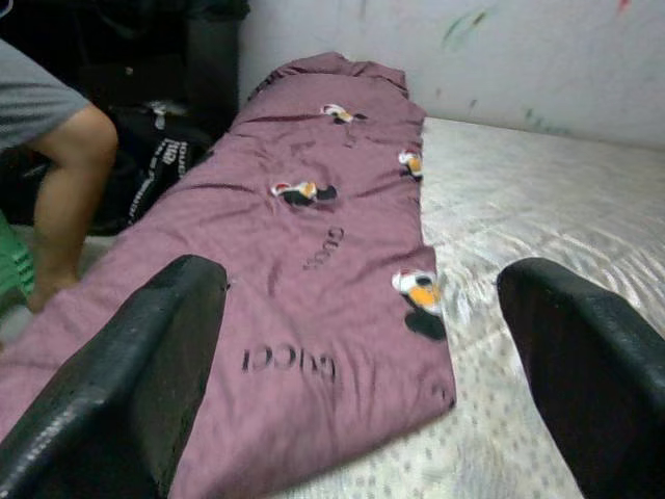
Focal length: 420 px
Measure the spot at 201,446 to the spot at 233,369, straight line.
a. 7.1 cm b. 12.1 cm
a. 7.1 cm
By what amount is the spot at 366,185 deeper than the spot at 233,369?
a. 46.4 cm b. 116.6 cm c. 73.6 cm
a. 46.4 cm
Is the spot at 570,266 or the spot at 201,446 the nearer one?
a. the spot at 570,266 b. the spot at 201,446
b. the spot at 201,446
